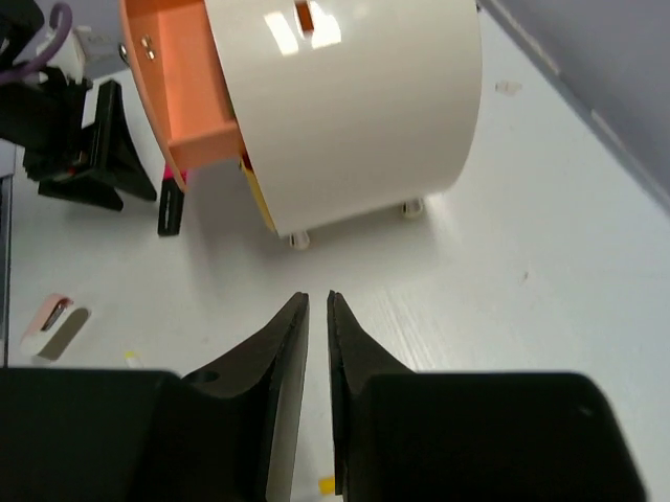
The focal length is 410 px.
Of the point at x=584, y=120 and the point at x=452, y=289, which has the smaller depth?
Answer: the point at x=452, y=289
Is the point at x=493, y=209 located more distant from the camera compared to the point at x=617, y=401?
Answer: yes
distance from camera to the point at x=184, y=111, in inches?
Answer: around 11.6 inches
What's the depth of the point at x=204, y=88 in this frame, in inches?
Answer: around 12.0 inches
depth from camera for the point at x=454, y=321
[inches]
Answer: around 15.8 inches
